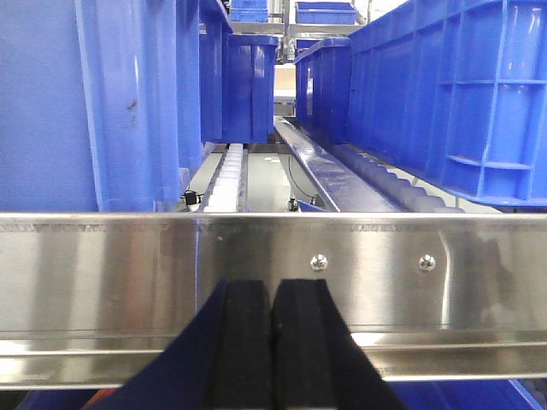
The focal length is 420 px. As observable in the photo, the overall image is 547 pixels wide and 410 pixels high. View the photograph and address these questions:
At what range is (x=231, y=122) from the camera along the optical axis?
75.7 cm

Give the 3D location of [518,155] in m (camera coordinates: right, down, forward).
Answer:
(0.175, -0.021, 0.290)

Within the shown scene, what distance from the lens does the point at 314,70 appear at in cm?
77.0

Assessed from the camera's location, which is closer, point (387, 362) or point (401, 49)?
point (387, 362)

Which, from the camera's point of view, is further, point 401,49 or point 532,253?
point 401,49

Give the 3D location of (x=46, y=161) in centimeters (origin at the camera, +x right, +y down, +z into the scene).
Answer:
(-12.1, -1.4, 24.0)

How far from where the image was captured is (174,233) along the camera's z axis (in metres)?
0.223

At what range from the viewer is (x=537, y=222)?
23.6cm

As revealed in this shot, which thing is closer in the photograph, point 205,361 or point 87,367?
point 205,361

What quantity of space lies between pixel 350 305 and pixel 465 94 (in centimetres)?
18.1

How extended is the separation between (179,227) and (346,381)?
160 millimetres

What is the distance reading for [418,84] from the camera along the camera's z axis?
393 millimetres

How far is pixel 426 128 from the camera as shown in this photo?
0.373 metres

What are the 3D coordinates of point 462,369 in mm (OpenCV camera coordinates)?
(117, 106, 247)

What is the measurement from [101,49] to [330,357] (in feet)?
0.677

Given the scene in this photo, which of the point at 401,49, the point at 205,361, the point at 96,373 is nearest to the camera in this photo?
the point at 205,361

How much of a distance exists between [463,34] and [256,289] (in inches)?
11.34

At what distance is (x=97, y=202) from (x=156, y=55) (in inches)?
3.80

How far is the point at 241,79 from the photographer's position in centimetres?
74.6

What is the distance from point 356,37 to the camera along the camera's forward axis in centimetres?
59.1

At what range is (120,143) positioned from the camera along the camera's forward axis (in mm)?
245

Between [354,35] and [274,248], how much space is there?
461 mm

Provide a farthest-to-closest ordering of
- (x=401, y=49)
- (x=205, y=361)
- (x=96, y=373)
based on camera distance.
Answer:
(x=401, y=49), (x=96, y=373), (x=205, y=361)
